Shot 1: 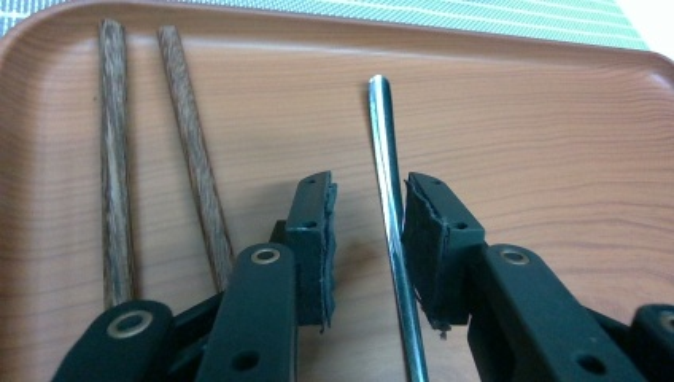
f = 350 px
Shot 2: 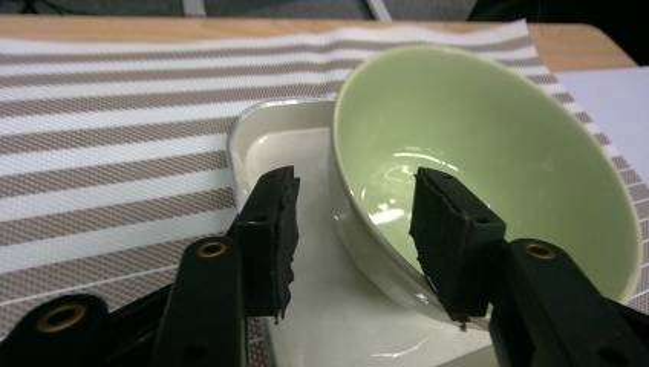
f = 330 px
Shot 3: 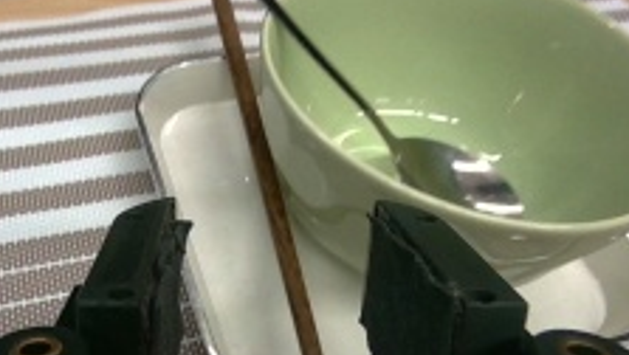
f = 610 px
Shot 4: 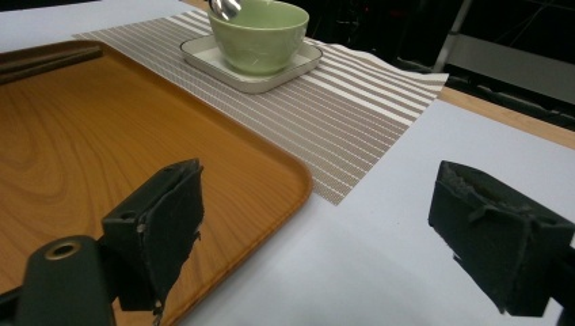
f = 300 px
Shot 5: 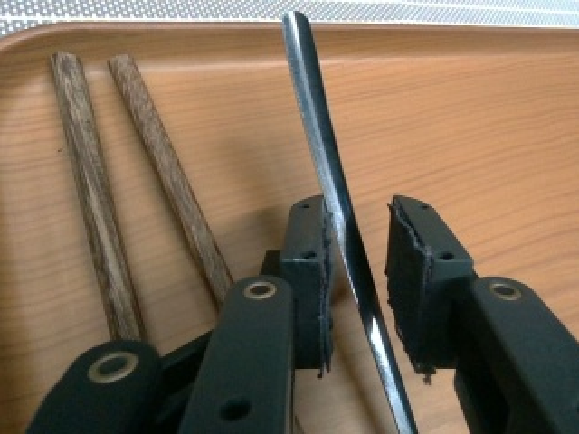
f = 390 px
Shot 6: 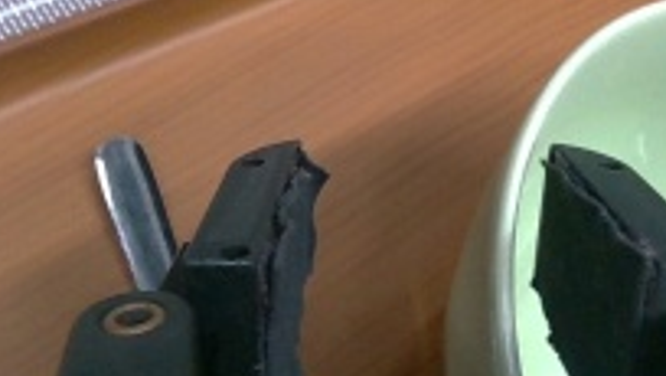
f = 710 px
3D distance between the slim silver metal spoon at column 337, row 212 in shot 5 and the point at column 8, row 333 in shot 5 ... 7 centimeters
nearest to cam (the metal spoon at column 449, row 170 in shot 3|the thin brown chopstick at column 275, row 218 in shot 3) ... The thin brown chopstick
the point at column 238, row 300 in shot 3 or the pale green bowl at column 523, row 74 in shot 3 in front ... The point at column 238, row 300 in shot 3
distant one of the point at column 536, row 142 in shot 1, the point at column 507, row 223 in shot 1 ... The point at column 536, row 142 in shot 1
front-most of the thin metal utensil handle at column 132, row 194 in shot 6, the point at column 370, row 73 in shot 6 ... The thin metal utensil handle at column 132, row 194 in shot 6
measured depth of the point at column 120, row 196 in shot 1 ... 9 centimeters
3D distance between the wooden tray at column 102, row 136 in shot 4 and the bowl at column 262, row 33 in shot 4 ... 18 centimeters
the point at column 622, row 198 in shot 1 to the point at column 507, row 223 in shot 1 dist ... 8 centimeters
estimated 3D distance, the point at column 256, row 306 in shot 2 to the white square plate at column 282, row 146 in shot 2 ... 12 centimeters
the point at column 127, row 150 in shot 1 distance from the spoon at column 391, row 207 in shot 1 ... 9 centimeters
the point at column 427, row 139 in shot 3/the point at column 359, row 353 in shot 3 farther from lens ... The point at column 427, row 139 in shot 3
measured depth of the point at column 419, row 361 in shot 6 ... 15 centimeters
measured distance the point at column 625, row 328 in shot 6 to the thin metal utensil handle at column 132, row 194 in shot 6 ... 10 centimeters
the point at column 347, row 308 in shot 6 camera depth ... 15 centimeters
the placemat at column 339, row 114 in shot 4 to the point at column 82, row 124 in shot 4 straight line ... 25 centimeters
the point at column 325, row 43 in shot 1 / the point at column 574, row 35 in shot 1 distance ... 20 centimeters
